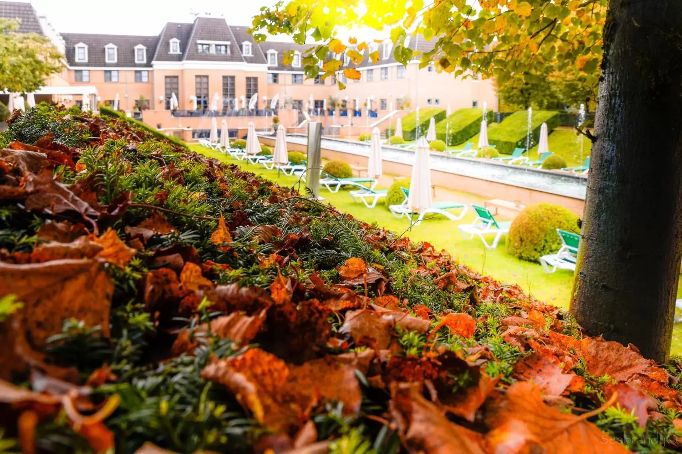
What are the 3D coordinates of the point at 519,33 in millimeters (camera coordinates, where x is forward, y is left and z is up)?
(4777, -1659, 1803)

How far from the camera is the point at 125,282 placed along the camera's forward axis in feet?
3.33

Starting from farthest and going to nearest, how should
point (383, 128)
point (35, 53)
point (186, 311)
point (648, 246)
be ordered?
point (383, 128) > point (35, 53) > point (648, 246) > point (186, 311)

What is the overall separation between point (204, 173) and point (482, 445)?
2156 millimetres

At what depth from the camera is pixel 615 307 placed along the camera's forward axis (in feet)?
9.72

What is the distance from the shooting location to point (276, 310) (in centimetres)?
102

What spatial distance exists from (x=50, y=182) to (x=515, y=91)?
95.2ft

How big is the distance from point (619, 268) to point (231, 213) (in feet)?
7.28

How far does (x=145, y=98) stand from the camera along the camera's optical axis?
51969 millimetres

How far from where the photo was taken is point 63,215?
1.22m

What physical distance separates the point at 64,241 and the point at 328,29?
319cm

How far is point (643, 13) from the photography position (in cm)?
272

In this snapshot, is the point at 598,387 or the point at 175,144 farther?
the point at 175,144

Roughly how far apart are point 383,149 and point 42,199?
26.2 m

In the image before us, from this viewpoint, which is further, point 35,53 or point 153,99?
point 153,99

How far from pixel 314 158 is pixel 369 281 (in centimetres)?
863

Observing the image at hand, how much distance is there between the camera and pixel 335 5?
148 inches

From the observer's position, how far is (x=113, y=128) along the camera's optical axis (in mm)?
3803

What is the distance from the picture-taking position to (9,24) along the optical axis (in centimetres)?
2372

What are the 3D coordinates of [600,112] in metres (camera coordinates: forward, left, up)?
(2.96, -1.50, 0.66)

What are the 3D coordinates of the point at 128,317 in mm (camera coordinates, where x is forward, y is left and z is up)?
(921, 382, -162)

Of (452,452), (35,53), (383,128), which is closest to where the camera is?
(452,452)

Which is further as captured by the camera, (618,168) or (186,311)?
(618,168)
